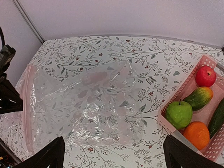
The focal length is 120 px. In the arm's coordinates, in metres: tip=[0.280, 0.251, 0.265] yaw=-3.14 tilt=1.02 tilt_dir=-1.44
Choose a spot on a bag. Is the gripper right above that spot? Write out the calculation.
Bag: pixel (84, 101)
Where the gripper would land: (131, 148)
Error right in the image ≈ -0.156 m
Error up in the image ≈ 0.163 m
Image right, in the arm's axes = (cos(yaw), sin(yaw)) = (cos(-3.14), sin(-3.14)) = (-1.000, -0.002)
Image up, in the arm's axes = (-sin(yaw), cos(yaw)) = (0.002, -1.000)
Move = error right × image right + error up × image up = -0.156 × (-1.000, -0.002) + 0.163 × (0.002, -1.000) = (0.156, -0.163) m
Goal = tip + move = (0.280, 0.251) + (0.156, -0.163) = (0.436, 0.088) m
Distance to move = √(0.156² + (-0.163)²) = 0.226 m
Lined up (within 0.02 m)? 0.226 ≥ 0.02, so no
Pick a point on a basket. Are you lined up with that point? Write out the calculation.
Basket: pixel (164, 121)
Where the gripper would land: (131, 148)
Error right in the image ≈ 0.086 m
Error up in the image ≈ 0.053 m
Image right, in the arm's axes = (cos(yaw), sin(yaw)) = (cos(-3.14), sin(-3.14)) = (-1.000, -0.002)
Image up, in the arm's axes = (-sin(yaw), cos(yaw)) = (0.002, -1.000)
Move = error right × image right + error up × image up = 0.086 × (-1.000, -0.002) + 0.053 × (0.002, -1.000) = (-0.086, -0.053) m
Goal = tip + move = (0.280, 0.251) + (-0.086, -0.053) = (0.194, 0.198) m
Distance to move = √((-0.086)² + (-0.053)²) = 0.101 m
Lined up (within 0.02 m)? 0.101 ≥ 0.02, so no
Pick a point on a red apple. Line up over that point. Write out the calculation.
Red apple: pixel (205, 75)
Where the gripper would land: (131, 148)
Error right in the image ≈ 0.262 m
Error up in the image ≈ 0.171 m
Image right, in the arm's axes = (cos(yaw), sin(yaw)) = (cos(-3.14), sin(-3.14)) = (-1.000, -0.002)
Image up, in the arm's axes = (-sin(yaw), cos(yaw)) = (0.002, -1.000)
Move = error right × image right + error up × image up = 0.262 × (-1.000, -0.002) + 0.171 × (0.002, -1.000) = (-0.262, -0.172) m
Goal = tip + move = (0.280, 0.251) + (-0.262, -0.172) = (0.018, 0.079) m
Distance to move = √((-0.262)² + (-0.172)²) = 0.313 m
Lined up to begin with (within 0.02 m)? 0.313 ≥ 0.02, so no
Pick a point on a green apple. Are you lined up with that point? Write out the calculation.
Green apple: pixel (179, 114)
Where the gripper would land: (131, 148)
Error right in the image ≈ 0.129 m
Error up in the image ≈ 0.065 m
Image right, in the arm's axes = (cos(yaw), sin(yaw)) = (cos(-3.14), sin(-3.14)) = (-1.000, -0.002)
Image up, in the arm's axes = (-sin(yaw), cos(yaw)) = (0.002, -1.000)
Move = error right × image right + error up × image up = 0.129 × (-1.000, -0.002) + 0.065 × (0.002, -1.000) = (-0.129, -0.065) m
Goal = tip + move = (0.280, 0.251) + (-0.129, -0.065) = (0.151, 0.186) m
Distance to move = √((-0.129)² + (-0.065)²) = 0.144 m
Lined up (within 0.02 m)? 0.144 ≥ 0.02, so no
